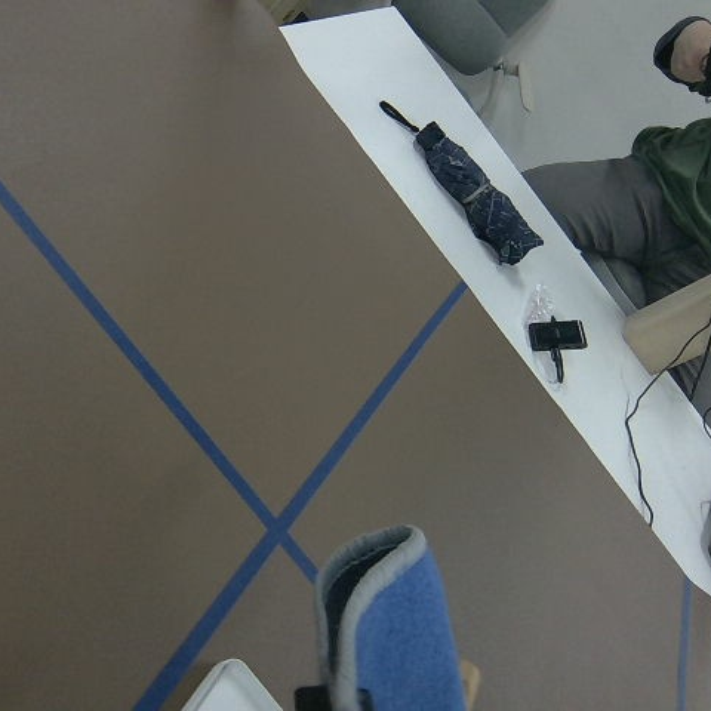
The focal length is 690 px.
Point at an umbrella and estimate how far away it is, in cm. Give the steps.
Position in the image: (495, 221)
Edges: (443, 187), (474, 162)
Size in the image = sqrt((474 - 443)^2 + (187 - 162)^2) = 40 px
Actual size ≈ 5.6 cm
Depth = focal length * actual size / size in the image = 690 * 5.6 / 40 = 96.6 cm
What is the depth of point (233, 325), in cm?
46.3
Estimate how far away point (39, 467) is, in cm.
33.3
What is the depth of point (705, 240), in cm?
143.9
